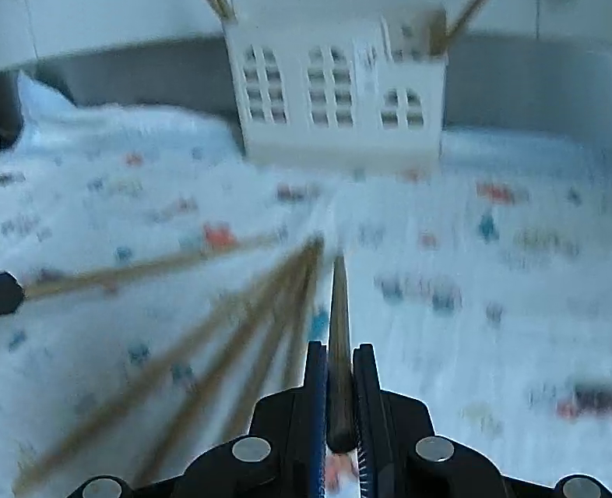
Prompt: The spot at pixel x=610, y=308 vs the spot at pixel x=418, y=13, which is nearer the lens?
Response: spot at pixel x=610, y=308

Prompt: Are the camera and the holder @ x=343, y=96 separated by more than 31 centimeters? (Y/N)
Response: Y

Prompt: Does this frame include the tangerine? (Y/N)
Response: N

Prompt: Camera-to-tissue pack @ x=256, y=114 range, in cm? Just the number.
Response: Tissue pack not found

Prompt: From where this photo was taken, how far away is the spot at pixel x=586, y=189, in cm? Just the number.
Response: 37.6

